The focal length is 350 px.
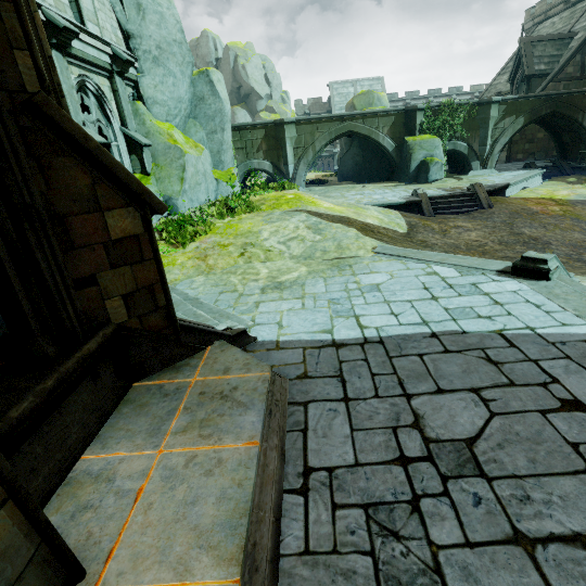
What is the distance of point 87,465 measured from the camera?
10.6 feet

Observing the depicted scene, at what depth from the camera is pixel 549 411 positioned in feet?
11.7

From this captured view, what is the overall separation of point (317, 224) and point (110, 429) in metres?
8.86

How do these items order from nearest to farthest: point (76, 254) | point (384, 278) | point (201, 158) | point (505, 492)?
point (505, 492) < point (76, 254) < point (384, 278) < point (201, 158)

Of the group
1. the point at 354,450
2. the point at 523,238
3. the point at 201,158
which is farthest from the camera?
the point at 201,158

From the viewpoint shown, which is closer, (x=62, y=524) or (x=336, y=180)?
(x=62, y=524)

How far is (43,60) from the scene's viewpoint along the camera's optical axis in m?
3.31

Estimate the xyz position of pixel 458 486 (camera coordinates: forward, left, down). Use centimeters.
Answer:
(291, -142, 166)

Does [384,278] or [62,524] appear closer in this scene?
[62,524]

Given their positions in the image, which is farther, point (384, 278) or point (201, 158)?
point (201, 158)

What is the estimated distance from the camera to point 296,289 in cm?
760

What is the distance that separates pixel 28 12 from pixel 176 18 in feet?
44.4

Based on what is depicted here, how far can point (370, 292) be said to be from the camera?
7.01 m

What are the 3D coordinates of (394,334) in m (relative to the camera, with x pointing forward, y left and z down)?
(5.36, -1.59, 0.65)

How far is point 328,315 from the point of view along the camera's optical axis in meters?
6.24

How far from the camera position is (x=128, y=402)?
4.04 m

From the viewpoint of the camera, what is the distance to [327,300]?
688 centimetres

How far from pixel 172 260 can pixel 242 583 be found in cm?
841

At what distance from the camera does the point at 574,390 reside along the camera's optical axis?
3801 mm

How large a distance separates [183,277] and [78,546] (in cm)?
703

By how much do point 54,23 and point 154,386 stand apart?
9528 millimetres

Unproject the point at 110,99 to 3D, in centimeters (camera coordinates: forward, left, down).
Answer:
(1181, 603, -641)

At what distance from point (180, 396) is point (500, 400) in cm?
362
